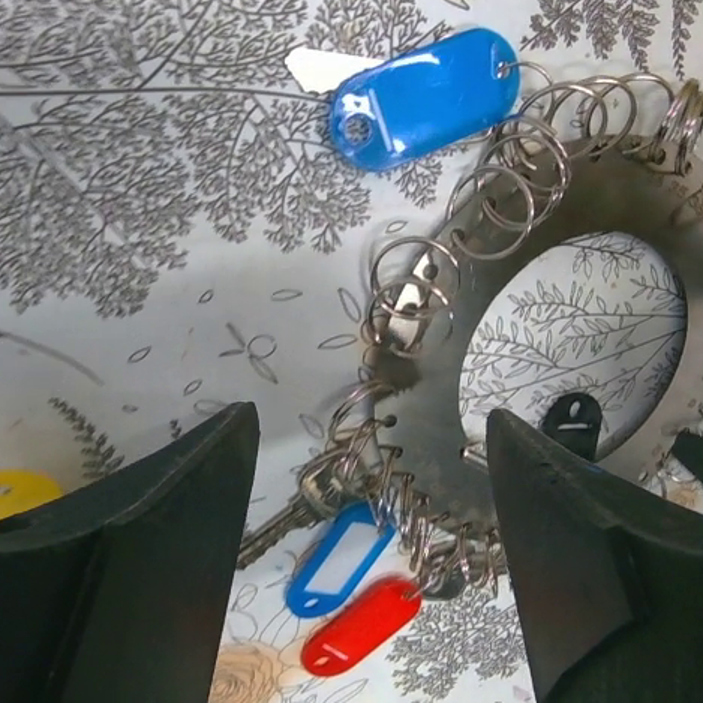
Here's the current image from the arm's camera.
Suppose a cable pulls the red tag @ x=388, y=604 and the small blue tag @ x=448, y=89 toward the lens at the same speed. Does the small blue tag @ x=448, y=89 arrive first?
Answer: yes
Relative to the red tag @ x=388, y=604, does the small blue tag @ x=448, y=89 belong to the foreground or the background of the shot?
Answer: the foreground
